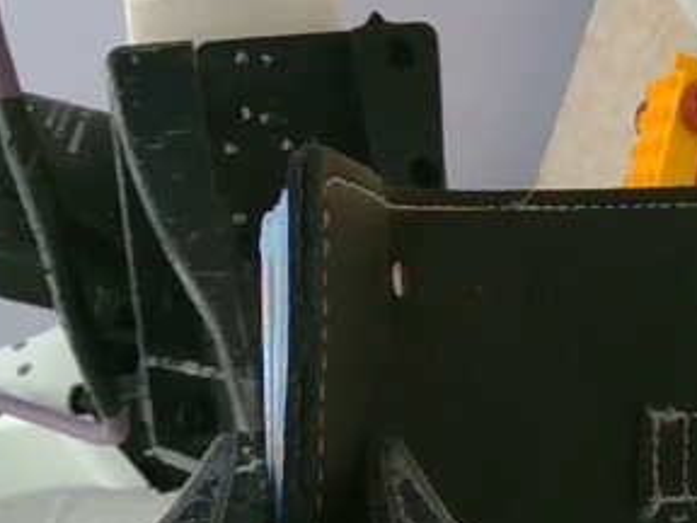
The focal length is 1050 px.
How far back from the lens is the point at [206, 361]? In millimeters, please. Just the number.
257
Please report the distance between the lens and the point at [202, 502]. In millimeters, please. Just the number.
111
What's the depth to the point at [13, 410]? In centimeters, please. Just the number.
40.4
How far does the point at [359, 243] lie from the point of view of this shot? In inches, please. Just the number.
5.6
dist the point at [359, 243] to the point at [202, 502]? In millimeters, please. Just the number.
46
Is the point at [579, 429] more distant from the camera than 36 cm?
no
